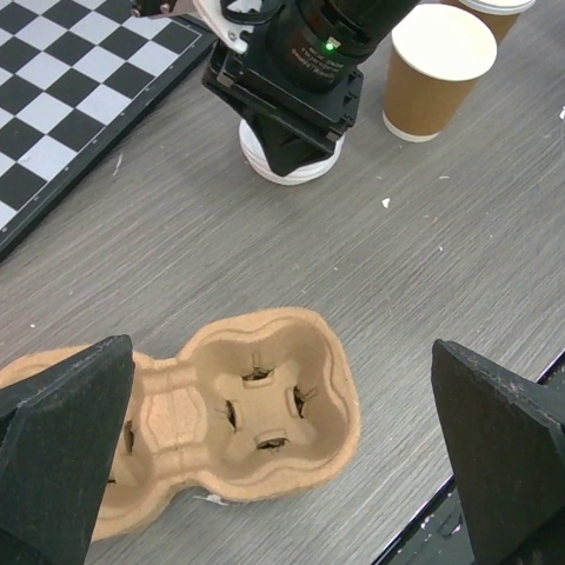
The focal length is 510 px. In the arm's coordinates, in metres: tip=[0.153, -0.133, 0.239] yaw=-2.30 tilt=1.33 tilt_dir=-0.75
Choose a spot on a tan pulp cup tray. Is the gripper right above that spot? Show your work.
Tan pulp cup tray: at (243, 409)
Going straight down, the gripper lands at: (265, 448)
Error right in the picture ≈ -0.014 m
Error up in the picture ≈ 0.025 m
Picture right, in the arm's axes = (cos(yaw), sin(yaw)) = (cos(-2.30), sin(-2.30)) = (-0.666, -0.746)
Picture up, in the arm's axes = (-sin(yaw), cos(yaw)) = (0.746, -0.666)
Move = error right × picture right + error up × picture up = -0.014 × (-0.666, -0.746) + 0.025 × (0.746, -0.666) = (0.028, -0.006) m
Goal = tip + move = (0.153, -0.133) + (0.028, -0.006) = (0.181, -0.139) m
Length of the move = √(0.028² + (-0.006)²) = 0.029 m
Lined up (within 0.02 m)? 0.029 ≥ 0.02, so no
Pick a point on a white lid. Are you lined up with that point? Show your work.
White lid: at (444, 40)
Going straight down, the gripper lands at: (265, 448)
Error right in the picture ≈ 0.142 m
Error up in the picture ≈ 0.316 m
Picture right, in the arm's axes = (cos(yaw), sin(yaw)) = (cos(-2.30), sin(-2.30)) = (-0.666, -0.746)
Picture up, in the arm's axes = (-sin(yaw), cos(yaw)) = (0.746, -0.666)
Move = error right × picture right + error up × picture up = 0.142 × (-0.666, -0.746) + 0.316 × (0.746, -0.666) = (0.141, -0.316) m
Goal = tip + move = (0.153, -0.133) + (0.141, -0.316) = (0.294, -0.449) m
Length of the move = √(0.141² + (-0.316)²) = 0.346 m
Lined up (within 0.02 m)? 0.346 ≥ 0.02, so no
